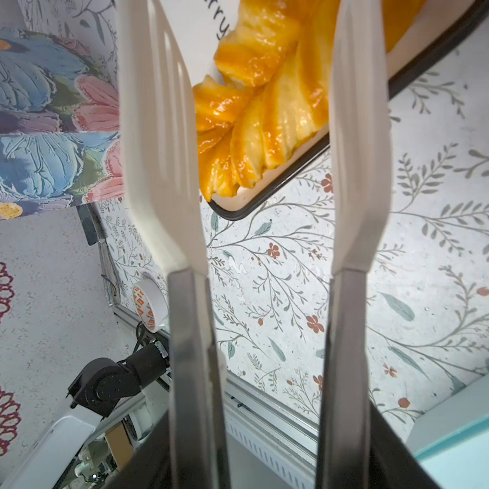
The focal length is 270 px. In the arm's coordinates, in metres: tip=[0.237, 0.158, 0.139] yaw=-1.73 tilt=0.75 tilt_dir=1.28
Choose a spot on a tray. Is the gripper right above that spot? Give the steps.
Tray: pixel (448, 19)
Going straight down, the gripper lands at: (399, 263)
Error right in the picture: about 0.007 m
Error up in the picture: about 0.122 m
Picture right, in the arm's axes = (cos(yaw), sin(yaw)) = (cos(-1.73), sin(-1.73)) = (-0.159, -0.987)
Picture up, in the arm's axes = (-sin(yaw), cos(yaw)) = (0.987, -0.159)
Move = error right * picture right + error up * picture up = 0.007 * (-0.159, -0.987) + 0.122 * (0.987, -0.159) = (0.119, -0.026) m
Goal = tip + move = (0.237, 0.158) + (0.119, -0.026) = (0.356, 0.132) m
Distance to move = sqrt(0.119^2 + (-0.026)^2) = 0.122 m
Lined up (within 0.02 m)? 0.122 >= 0.02, so no
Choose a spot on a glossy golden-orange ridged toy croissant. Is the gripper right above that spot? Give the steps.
Glossy golden-orange ridged toy croissant: pixel (264, 113)
Going straight down, the gripper lands at: (399, 263)
Error right in the picture: about -0.081 m
Error up in the picture: about 0.087 m
Picture right, in the arm's axes = (cos(yaw), sin(yaw)) = (cos(-1.73), sin(-1.73)) = (-0.159, -0.987)
Picture up, in the arm's axes = (-sin(yaw), cos(yaw)) = (0.987, -0.159)
Move = error right * picture right + error up * picture up = -0.081 * (-0.159, -0.987) + 0.087 * (0.987, -0.159) = (0.099, 0.066) m
Goal = tip + move = (0.237, 0.158) + (0.099, 0.066) = (0.336, 0.224) m
Distance to move = sqrt(0.099^2 + 0.066^2) = 0.119 m
Lined up (within 0.02 m)? 0.119 >= 0.02, so no
